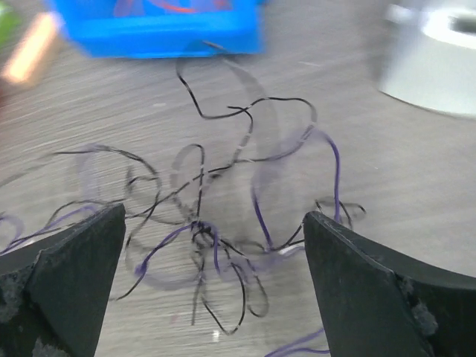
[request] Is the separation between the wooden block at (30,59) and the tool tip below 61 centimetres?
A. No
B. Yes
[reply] B. Yes
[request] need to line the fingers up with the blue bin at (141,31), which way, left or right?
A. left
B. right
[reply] A. left
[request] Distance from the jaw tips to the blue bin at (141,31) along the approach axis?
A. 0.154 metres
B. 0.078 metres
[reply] A. 0.154 metres
